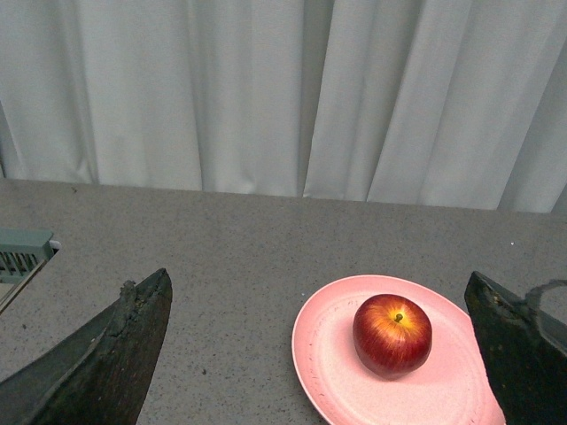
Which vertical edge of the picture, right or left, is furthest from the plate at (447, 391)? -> left
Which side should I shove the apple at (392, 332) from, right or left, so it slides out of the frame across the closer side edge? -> left
